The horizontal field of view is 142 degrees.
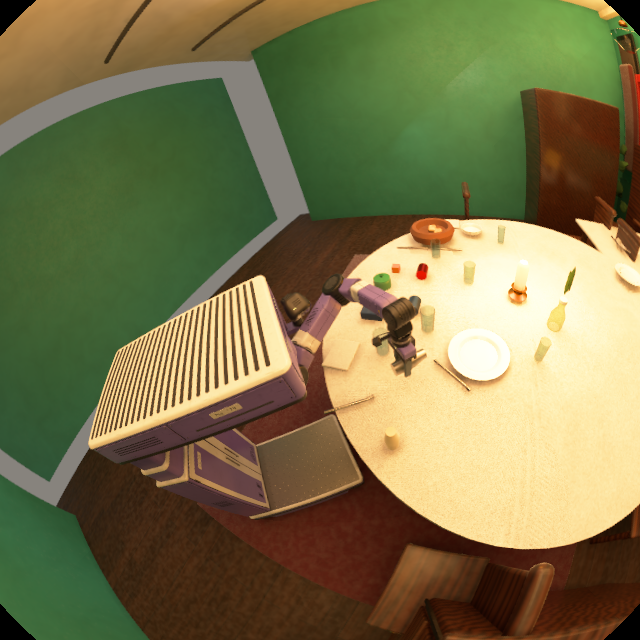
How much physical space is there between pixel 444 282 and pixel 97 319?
13.735 ft

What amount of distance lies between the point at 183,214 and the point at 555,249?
5015mm

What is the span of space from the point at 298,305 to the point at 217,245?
4342mm

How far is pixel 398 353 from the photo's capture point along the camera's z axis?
790mm

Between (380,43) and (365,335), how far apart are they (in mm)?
4215

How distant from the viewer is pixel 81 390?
8.241 ft

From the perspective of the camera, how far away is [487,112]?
225.3cm

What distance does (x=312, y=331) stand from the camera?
927mm

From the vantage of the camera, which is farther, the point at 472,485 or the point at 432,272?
the point at 432,272

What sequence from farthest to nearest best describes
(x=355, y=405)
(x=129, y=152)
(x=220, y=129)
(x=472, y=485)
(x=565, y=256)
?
(x=220, y=129), (x=129, y=152), (x=565, y=256), (x=355, y=405), (x=472, y=485)

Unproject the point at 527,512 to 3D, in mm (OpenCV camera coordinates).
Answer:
(685, 635, 478)

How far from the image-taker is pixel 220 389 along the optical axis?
1.833 ft

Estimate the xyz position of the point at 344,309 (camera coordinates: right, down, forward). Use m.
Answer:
(0.144, -0.062, 1.506)

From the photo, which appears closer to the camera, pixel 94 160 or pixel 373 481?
pixel 373 481

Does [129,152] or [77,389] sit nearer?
[77,389]

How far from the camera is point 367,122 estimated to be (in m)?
3.209

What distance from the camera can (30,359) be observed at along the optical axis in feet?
5.922

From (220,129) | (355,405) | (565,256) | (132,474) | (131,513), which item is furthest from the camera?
(220,129)

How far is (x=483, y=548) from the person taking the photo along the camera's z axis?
820 mm

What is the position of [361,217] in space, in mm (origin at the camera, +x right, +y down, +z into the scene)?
(776, -1917, 4523)

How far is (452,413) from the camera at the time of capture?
0.863 m

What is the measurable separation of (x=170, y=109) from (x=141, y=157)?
116.4cm

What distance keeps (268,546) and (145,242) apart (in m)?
4.179
